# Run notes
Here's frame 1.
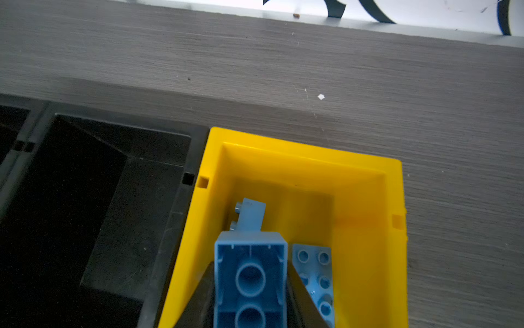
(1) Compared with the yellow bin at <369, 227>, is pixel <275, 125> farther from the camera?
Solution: yep
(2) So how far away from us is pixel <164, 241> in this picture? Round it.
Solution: It's 0.10 meters away.
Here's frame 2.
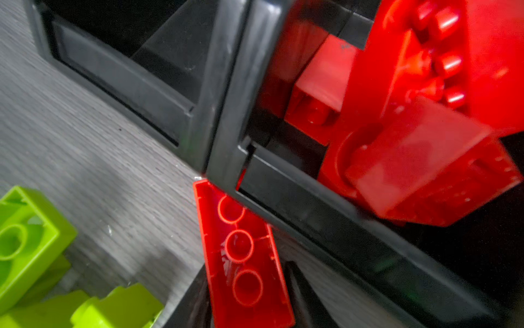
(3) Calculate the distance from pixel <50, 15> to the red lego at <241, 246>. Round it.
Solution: Estimated: 0.14 meters.
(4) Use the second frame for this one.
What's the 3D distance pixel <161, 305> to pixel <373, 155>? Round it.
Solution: Roughly 0.12 meters in a straight line.
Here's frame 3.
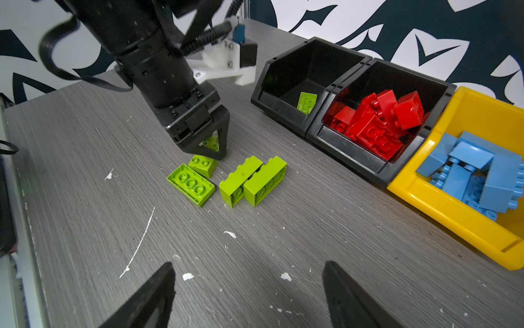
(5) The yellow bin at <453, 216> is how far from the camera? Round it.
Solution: The camera is 0.20 meters from the yellow bin at <453, 216>.
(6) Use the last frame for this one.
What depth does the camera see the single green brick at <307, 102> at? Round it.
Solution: I'd say 0.35 meters.
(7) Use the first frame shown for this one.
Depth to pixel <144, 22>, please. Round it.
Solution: 0.28 meters from the camera.
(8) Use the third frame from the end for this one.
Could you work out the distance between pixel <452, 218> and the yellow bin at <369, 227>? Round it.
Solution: My estimate is 0.13 meters.
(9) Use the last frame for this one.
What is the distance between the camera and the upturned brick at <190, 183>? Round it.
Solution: Estimated at 0.26 meters.
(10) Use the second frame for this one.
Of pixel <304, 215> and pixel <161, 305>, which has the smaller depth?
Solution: Pixel <304, 215> is nearer.
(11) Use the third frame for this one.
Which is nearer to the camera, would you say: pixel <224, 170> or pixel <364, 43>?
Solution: The closer one is pixel <224, 170>.
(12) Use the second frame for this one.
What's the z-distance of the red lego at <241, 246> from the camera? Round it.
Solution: Approximately 0.09 meters.
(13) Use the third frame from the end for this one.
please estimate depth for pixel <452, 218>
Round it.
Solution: 0.17 meters from the camera.
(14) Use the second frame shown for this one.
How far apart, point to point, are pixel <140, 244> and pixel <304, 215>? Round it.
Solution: About 0.09 meters apart.
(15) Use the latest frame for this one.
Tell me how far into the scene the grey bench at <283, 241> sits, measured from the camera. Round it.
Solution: Roughly 0.22 meters from the viewpoint.
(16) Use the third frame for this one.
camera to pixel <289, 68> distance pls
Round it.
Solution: Close to 0.35 meters.
